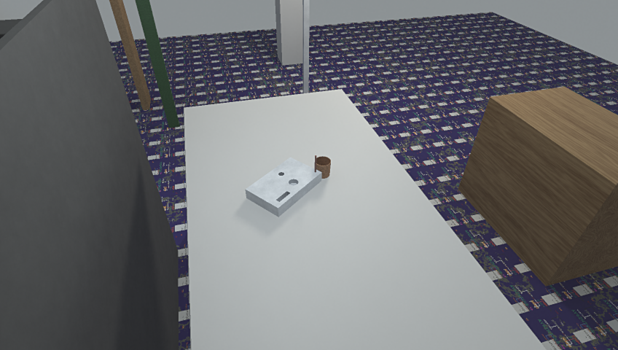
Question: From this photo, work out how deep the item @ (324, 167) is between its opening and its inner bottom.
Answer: 52 millimetres

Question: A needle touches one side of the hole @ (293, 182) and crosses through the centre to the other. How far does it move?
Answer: 31 millimetres

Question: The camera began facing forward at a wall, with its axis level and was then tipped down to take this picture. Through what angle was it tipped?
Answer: 39 deg

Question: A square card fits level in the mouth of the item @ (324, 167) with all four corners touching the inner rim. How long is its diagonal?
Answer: 50 millimetres

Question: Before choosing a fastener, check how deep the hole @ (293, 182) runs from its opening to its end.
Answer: 15 millimetres

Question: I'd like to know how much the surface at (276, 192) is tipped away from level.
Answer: 0 deg

